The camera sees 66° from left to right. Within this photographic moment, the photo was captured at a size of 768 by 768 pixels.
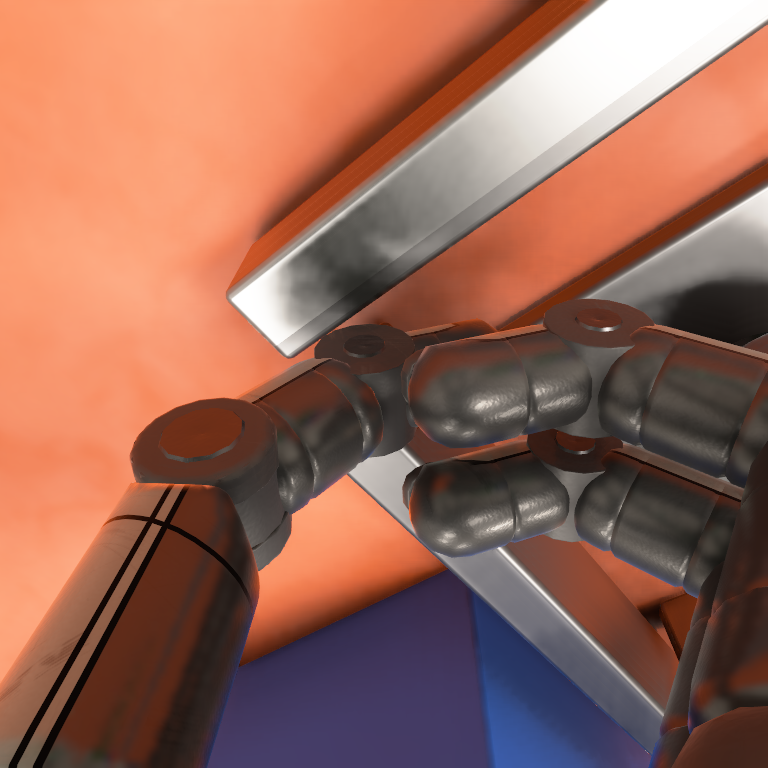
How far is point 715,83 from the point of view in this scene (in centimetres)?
11.9

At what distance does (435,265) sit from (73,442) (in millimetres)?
120

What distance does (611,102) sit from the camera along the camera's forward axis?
0.316ft

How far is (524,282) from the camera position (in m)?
0.145

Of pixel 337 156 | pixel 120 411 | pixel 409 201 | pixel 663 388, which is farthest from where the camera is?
pixel 120 411

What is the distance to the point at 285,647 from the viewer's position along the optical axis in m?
0.230

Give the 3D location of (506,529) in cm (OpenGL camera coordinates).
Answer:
(2.0, -2.3, -9.4)

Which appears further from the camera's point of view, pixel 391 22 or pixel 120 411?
pixel 120 411

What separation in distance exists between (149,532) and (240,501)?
0.014m

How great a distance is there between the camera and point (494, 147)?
3.96 inches

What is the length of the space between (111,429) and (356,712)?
0.382 feet

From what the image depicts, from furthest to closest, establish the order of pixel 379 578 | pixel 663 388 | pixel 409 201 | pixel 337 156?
pixel 379 578, pixel 337 156, pixel 409 201, pixel 663 388

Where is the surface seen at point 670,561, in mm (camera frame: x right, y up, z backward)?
(43, -26, -87)

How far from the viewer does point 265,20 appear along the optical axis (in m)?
0.115

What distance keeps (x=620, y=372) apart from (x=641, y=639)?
0.499ft

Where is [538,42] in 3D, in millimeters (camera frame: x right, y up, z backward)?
(24, 54, -93)

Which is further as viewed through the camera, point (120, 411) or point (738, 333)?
point (120, 411)

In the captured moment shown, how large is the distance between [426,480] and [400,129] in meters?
0.070

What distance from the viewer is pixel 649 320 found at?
0.087 m

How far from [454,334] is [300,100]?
0.060m

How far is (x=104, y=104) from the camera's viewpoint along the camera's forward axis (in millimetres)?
123

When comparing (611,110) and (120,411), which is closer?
(611,110)

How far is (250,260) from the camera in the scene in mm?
124
